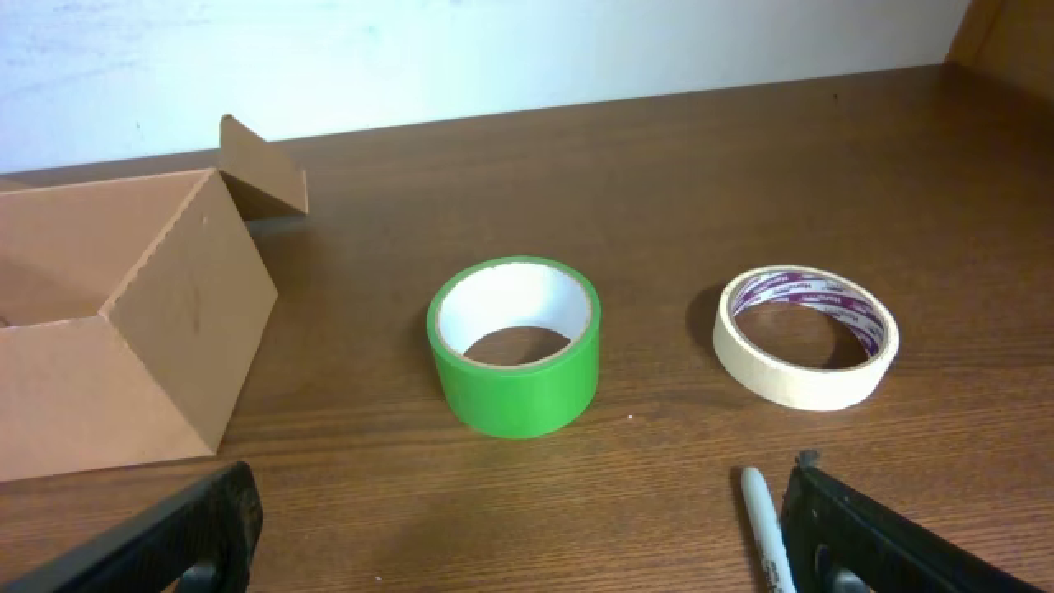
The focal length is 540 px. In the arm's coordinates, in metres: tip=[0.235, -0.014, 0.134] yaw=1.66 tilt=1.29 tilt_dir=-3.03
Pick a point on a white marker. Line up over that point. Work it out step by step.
White marker: at (766, 531)
Spot straight below the gripper: below the image
Offset right in the image ≈ 0.093 m
Offset up in the image ≈ 0.057 m
Image right, in the arm's axes = (cos(yaw), sin(yaw)) = (cos(1.66), sin(1.66)) = (-0.089, 0.996)
Image up, in the arm's axes = (-sin(yaw), cos(yaw)) = (-0.996, -0.089)
Move = offset right · image right + offset up · image up = 0.093 · (-0.089, 0.996) + 0.057 · (-0.996, -0.089) = (-0.065, 0.088) m
Goal = tip + move = (0.235, -0.014) + (-0.065, 0.088) = (0.170, 0.074) m
Distance to move = √((-0.065)² + 0.088²) = 0.109 m
Lined up already (within 0.02 m)? 0.109 ≥ 0.02, so no
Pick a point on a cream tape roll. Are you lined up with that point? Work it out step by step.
Cream tape roll: at (809, 336)
Spot straight below the gripper: below the image
Offset right in the image ≈ 0.157 m
Offset up in the image ≈ 0.173 m
Image right, in the arm's axes = (cos(yaw), sin(yaw)) = (cos(1.66), sin(1.66)) = (-0.089, 0.996)
Image up, in the arm's axes = (-sin(yaw), cos(yaw)) = (-0.996, -0.089)
Move = offset right · image right + offset up · image up = 0.157 · (-0.089, 0.996) + 0.173 · (-0.996, -0.089) = (-0.186, 0.141) m
Goal = tip + move = (0.235, -0.014) + (-0.186, 0.141) = (0.049, 0.127) m
Distance to move = √((-0.186)² + 0.141²) = 0.233 m
Lined up (within 0.02 m)? 0.233 ≥ 0.02, so no
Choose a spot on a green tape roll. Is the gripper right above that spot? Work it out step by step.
Green tape roll: at (514, 343)
Spot straight below the gripper: below the image
Offset right in the image ≈ -0.017 m
Offset up in the image ≈ 0.179 m
Image right, in the arm's axes = (cos(yaw), sin(yaw)) = (cos(1.66), sin(1.66)) = (-0.089, 0.996)
Image up, in the arm's axes = (-sin(yaw), cos(yaw)) = (-0.996, -0.089)
Move = offset right · image right + offset up · image up = -0.017 · (-0.089, 0.996) + 0.179 · (-0.996, -0.089) = (-0.177, -0.033) m
Goal = tip + move = (0.235, -0.014) + (-0.177, -0.033) = (0.058, -0.047) m
Distance to move = √((-0.177)² + (-0.033)²) = 0.180 m
Lined up (within 0.02 m)? 0.180 ≥ 0.02, so no
